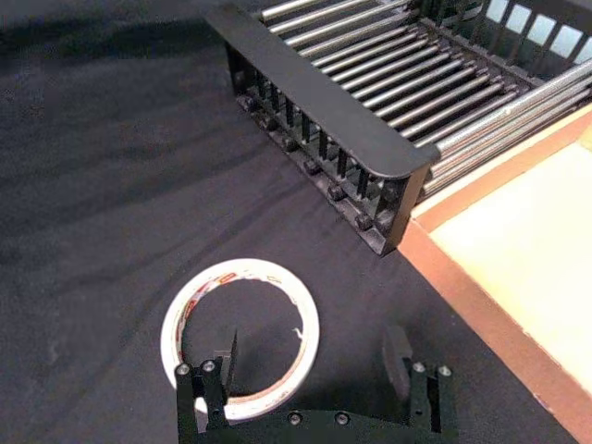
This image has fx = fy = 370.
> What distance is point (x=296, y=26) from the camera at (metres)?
0.322 m
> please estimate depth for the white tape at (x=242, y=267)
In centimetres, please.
24.0 cm
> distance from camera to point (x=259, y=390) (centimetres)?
20.2 cm
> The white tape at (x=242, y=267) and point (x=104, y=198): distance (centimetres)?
13.8 cm
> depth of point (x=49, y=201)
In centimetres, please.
29.0 cm
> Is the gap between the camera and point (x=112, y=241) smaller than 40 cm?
yes
